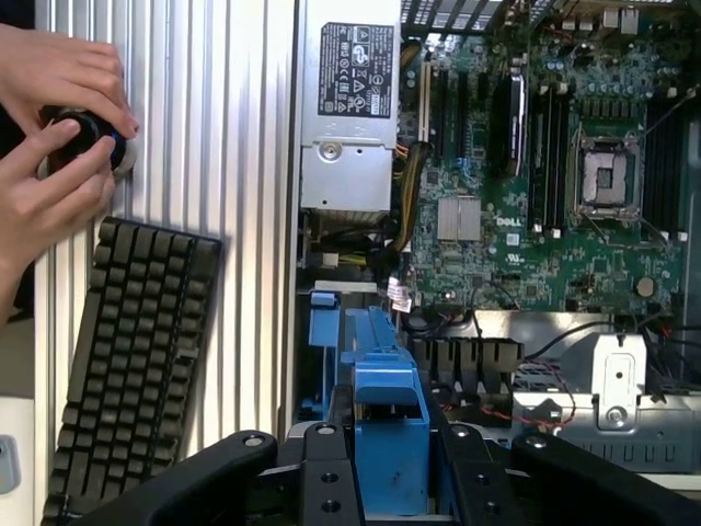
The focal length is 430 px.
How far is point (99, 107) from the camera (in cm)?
40.8
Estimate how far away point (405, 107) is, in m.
0.445
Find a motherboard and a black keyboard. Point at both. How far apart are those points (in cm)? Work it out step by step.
Motherboard: pixel (567, 225), depth ≈ 45.2 cm
Black keyboard: pixel (139, 345), depth ≈ 43.5 cm
Offset in the image plane ≈ 46.0 cm
Depth offset = 45.2 - 43.5 = 1.7 cm
Distance = √(offset in the image plane² + depth offset²) = √(46.0² + 1.7²) = 46.0 cm
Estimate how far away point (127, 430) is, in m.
0.438
